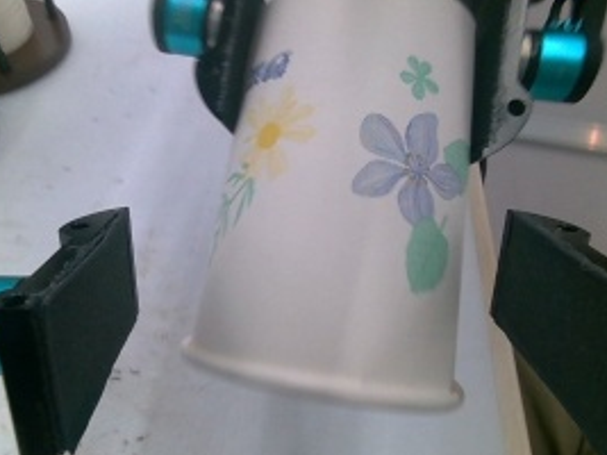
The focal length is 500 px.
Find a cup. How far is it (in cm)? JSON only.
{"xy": [328, 319], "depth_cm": 9.0}
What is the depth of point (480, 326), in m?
0.23
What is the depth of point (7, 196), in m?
0.27
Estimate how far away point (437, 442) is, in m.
0.20
